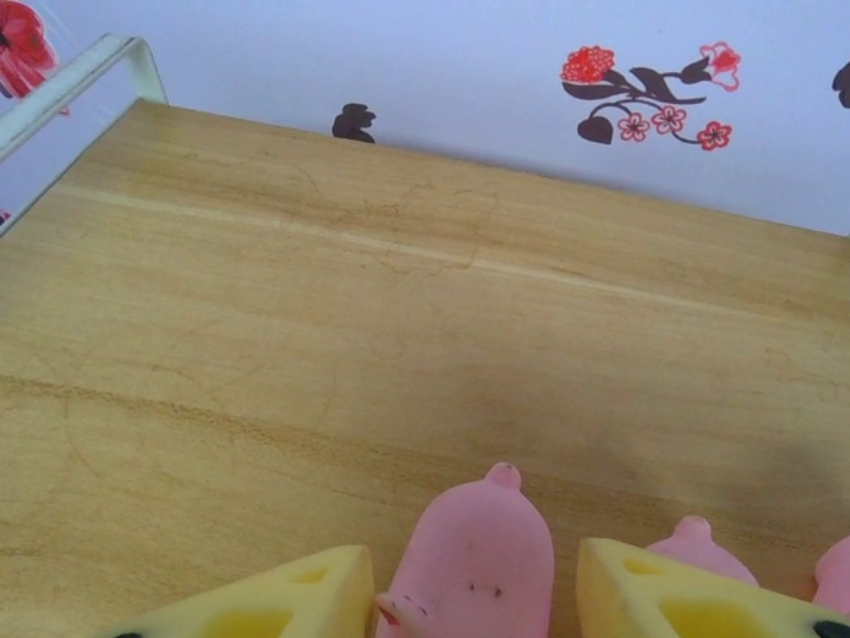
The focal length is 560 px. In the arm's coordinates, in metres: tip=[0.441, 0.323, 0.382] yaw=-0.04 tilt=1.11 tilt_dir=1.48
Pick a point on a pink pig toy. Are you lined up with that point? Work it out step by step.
Pink pig toy: at (466, 605)
Spot straight below the gripper: (476, 567)
Gap right in the picture ≈ -0.003 m
Gap up in the picture ≈ -0.007 m
Picture right, in the arm's axes = (cos(yaw), sin(yaw)) = (cos(-0.04), sin(-0.04)) = (0.999, -0.040)
Picture up, in the arm's axes = (-sin(yaw), cos(yaw)) = (0.040, 0.999)
Move = gap right × picture right + gap up × picture up = -0.003 × (0.999, -0.040) + (-0.007) × (0.040, 0.999) = (-0.003, -0.007) m
New position = tip + move = (0.441, 0.323) + (-0.003, -0.007) = (0.438, 0.316) m
Distance to move = √((-0.003)² + (-0.007)²) = 0.008 m
Lined up (within 0.02 m)? 0.008 < 0.02, so yes
